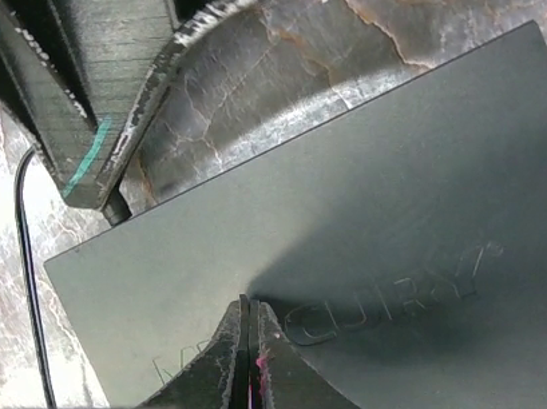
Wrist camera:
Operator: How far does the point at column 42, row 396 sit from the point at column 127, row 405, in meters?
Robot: Approximately 0.07 meters.
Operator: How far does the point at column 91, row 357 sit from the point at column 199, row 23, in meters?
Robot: Approximately 0.12 meters.
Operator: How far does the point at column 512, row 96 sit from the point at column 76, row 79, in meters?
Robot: Approximately 0.11 meters.
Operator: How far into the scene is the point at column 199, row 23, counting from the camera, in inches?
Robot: Approximately 4 inches.
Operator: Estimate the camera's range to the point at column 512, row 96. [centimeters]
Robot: Approximately 12 centimeters.
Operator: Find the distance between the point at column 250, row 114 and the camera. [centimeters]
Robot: Approximately 17 centimeters.
